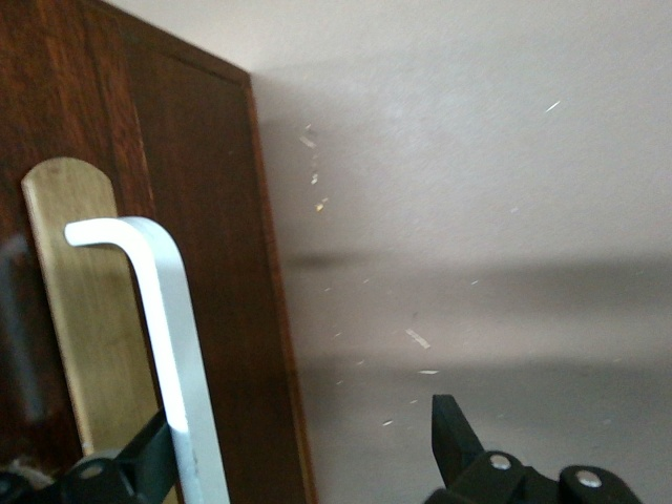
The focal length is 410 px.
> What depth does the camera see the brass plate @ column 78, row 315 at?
approximately 13.2 cm
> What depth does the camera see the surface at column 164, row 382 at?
approximately 12.7 cm
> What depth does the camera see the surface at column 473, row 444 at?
approximately 11.5 cm
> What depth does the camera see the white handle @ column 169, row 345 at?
approximately 12.5 cm
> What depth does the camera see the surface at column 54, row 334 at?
approximately 12.8 cm
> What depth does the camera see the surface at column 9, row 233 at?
approximately 12.0 cm
